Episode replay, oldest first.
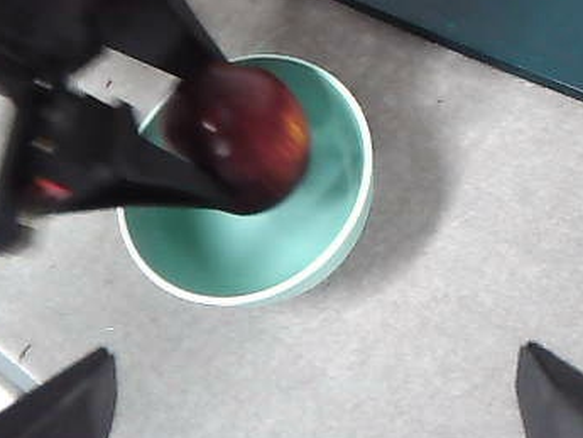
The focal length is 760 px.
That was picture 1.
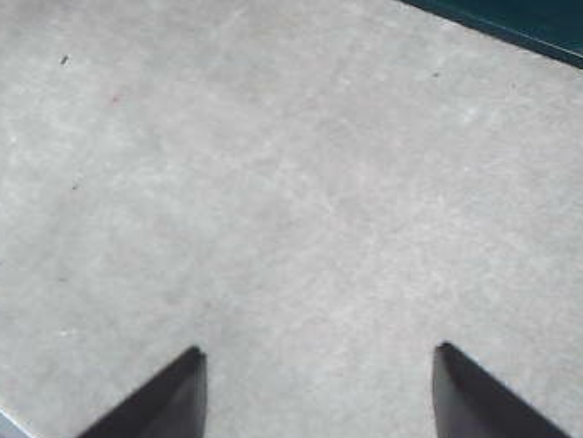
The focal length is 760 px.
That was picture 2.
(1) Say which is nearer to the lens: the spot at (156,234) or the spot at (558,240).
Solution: spot at (558,240)
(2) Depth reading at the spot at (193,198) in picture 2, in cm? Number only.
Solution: 35.3
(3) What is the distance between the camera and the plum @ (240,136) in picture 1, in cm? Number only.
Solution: 28.5
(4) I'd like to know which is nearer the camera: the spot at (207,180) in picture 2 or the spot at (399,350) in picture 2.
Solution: spot at (399,350) in picture 2
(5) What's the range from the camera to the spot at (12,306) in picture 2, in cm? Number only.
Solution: 36.1
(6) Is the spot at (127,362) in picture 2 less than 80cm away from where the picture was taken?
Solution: Yep
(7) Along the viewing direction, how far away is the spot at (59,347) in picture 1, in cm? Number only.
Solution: 40.0
